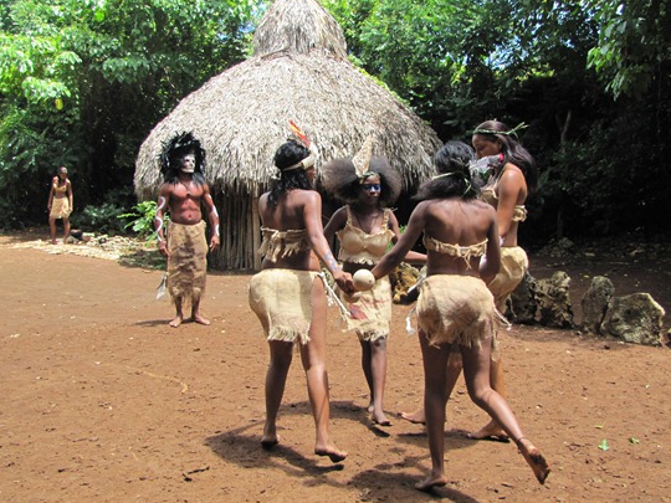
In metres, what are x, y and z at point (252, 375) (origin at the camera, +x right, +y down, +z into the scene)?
(-0.59, 0.88, 5.29)

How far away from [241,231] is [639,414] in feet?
27.2

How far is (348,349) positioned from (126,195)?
12.7 m

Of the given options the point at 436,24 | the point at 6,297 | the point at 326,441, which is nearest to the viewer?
the point at 326,441

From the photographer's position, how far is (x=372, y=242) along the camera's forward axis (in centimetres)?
443

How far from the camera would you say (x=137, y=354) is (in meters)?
5.90

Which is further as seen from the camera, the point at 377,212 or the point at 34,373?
the point at 34,373

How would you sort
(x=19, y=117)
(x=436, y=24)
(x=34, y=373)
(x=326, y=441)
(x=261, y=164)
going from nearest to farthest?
(x=326, y=441) < (x=34, y=373) < (x=261, y=164) < (x=436, y=24) < (x=19, y=117)

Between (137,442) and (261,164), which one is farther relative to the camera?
(261,164)

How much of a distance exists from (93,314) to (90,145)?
1004 cm

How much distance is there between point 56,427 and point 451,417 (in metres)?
2.28

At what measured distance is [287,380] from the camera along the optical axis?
5.21 m

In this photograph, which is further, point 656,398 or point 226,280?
point 226,280

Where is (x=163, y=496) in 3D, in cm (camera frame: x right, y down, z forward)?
(-76, 108, 328)

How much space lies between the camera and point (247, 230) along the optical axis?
11.9 m

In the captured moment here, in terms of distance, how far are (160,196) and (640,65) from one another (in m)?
5.34

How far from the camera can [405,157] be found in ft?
38.8

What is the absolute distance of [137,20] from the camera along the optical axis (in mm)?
15016

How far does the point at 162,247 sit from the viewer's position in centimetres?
699

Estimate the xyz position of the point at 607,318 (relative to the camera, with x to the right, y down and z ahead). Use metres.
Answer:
(2.45, 0.60, 6.59)

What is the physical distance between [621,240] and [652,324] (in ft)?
22.2

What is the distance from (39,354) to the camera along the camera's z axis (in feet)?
19.4

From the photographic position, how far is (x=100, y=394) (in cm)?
483
